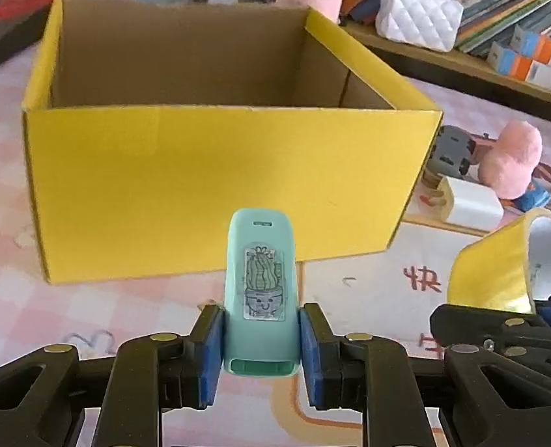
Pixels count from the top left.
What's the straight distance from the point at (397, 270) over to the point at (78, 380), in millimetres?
285 millimetres
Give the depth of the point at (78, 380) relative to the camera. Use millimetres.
87 millimetres
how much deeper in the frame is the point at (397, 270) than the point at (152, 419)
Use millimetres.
272 millimetres
